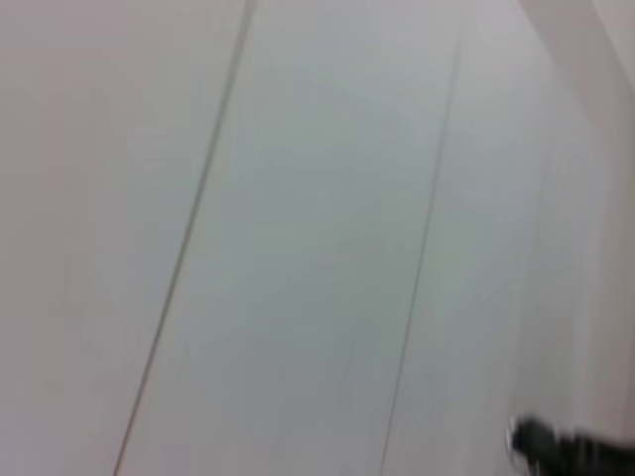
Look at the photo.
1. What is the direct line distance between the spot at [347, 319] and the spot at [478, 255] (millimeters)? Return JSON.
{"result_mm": 294}
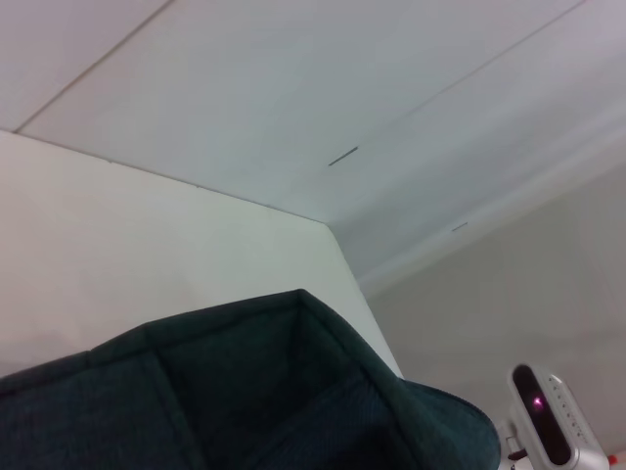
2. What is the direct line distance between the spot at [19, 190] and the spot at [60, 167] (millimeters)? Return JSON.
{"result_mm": 55}
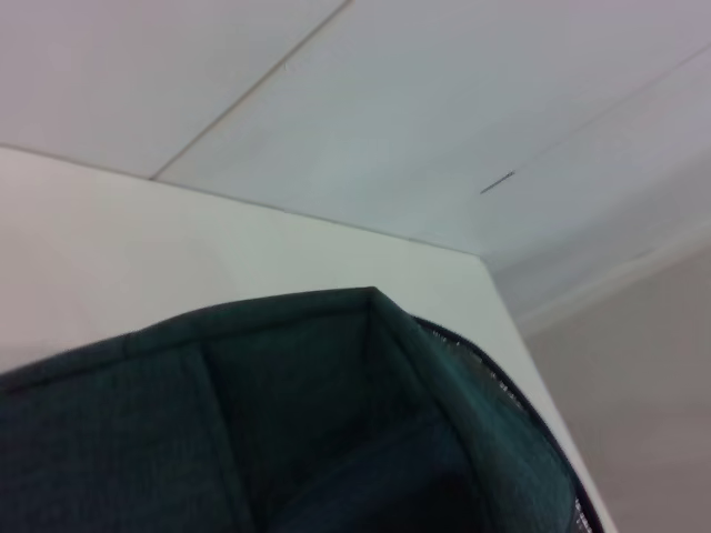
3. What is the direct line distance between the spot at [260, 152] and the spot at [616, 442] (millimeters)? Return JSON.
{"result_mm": 1220}
